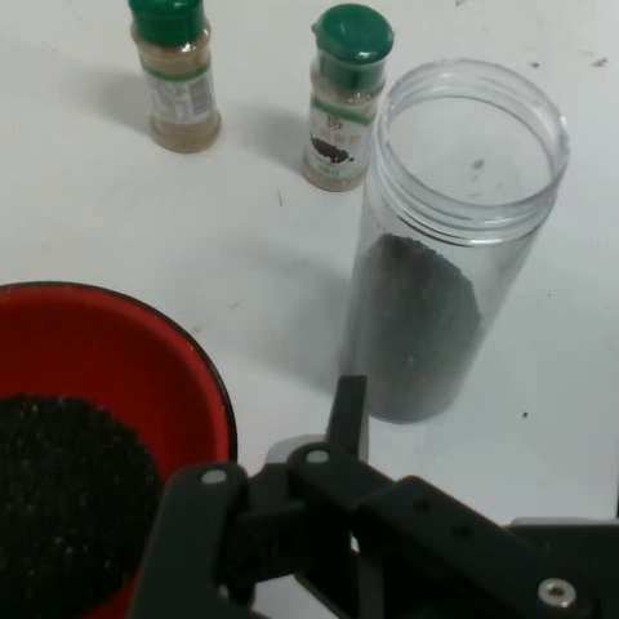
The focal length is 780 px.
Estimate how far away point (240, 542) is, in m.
0.12
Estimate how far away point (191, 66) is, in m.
0.39
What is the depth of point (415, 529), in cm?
10.9
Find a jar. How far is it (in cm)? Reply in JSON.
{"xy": [468, 154], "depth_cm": 25.1}
